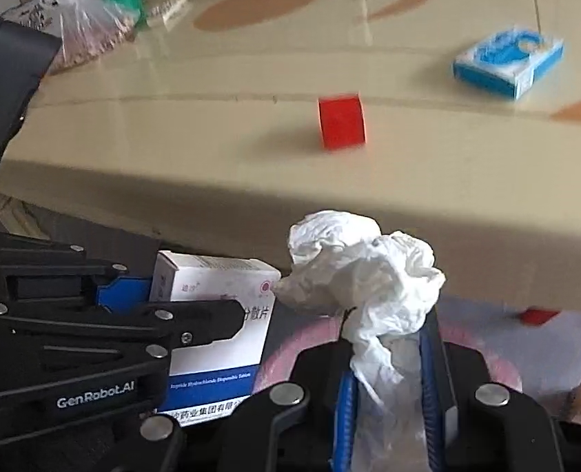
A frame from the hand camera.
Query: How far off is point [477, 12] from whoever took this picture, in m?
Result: Point [477, 12] sits about 0.423 m away.
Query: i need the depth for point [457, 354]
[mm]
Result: It's about 89 mm away.
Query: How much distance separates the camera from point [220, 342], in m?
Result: Roughly 0.188 m.
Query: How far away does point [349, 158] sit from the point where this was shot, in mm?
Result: It's roughly 294 mm from the lens.
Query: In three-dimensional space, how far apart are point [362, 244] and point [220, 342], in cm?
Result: 10.2 cm or so.
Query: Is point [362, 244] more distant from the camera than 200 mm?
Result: no
